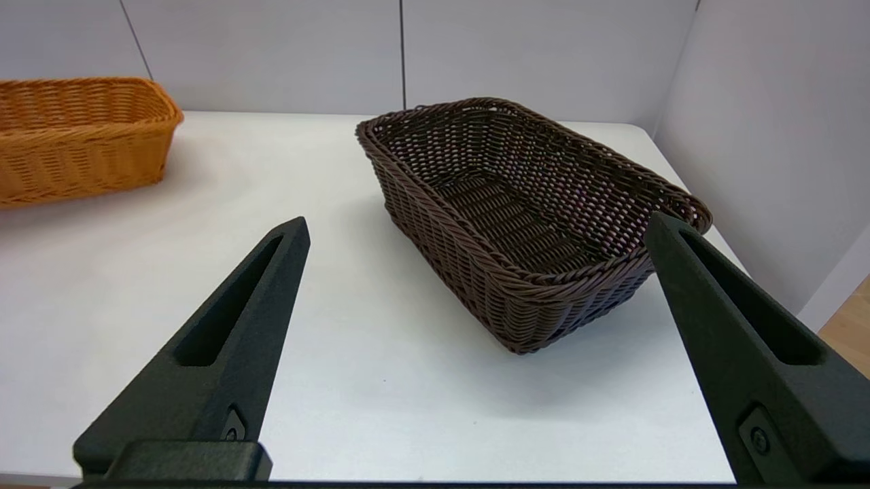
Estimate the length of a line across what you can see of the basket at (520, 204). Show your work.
Real size ~ 19.0 cm
Edge pixels: (431, 266), (580, 135)
Size in the image = sqrt((580 - 431)**2 + (266 - 135)**2) = 198 px
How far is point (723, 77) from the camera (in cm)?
49.4
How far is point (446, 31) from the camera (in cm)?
58.6
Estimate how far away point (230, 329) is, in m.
0.089
